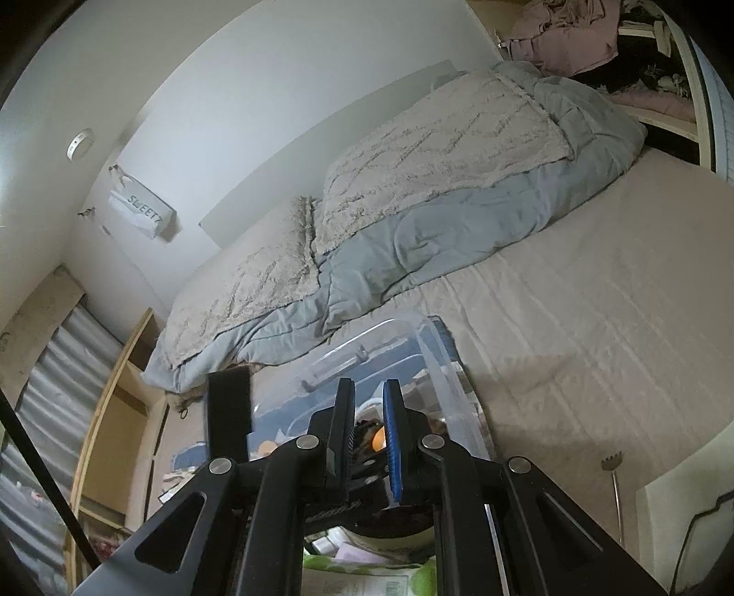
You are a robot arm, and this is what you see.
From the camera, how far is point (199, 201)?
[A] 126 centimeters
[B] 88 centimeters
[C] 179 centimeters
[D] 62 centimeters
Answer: B
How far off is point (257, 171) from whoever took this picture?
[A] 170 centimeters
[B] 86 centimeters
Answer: B
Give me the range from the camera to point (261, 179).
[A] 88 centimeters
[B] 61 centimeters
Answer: A
